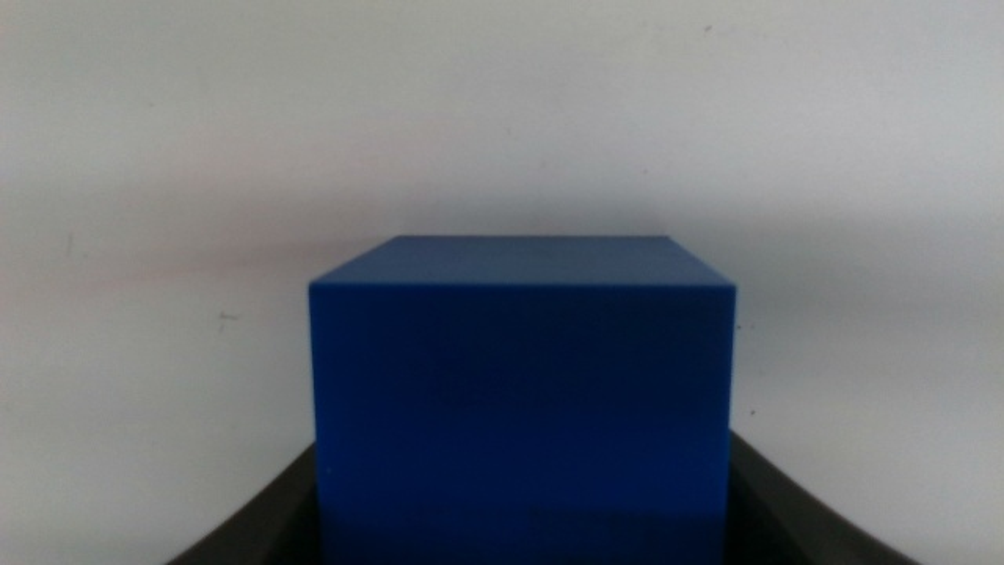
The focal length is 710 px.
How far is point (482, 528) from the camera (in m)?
0.09
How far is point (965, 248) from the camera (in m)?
0.13
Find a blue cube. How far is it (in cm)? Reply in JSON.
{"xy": [523, 393], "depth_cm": 9.0}
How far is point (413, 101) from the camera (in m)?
0.13
